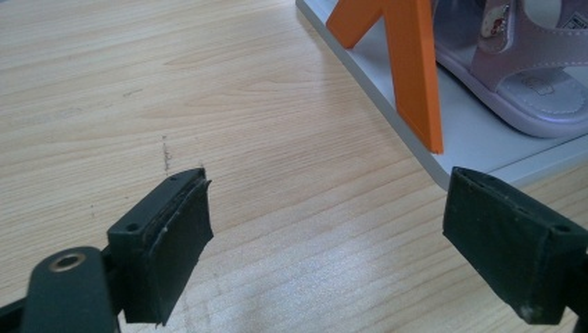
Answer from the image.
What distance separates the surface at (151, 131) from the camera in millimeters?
201mm.
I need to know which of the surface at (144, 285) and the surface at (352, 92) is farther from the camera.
The surface at (352, 92).
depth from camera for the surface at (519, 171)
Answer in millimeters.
161mm.
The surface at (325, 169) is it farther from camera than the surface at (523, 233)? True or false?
True.
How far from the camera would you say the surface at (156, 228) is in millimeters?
67mm.
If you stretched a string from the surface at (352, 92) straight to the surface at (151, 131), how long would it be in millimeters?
141mm.
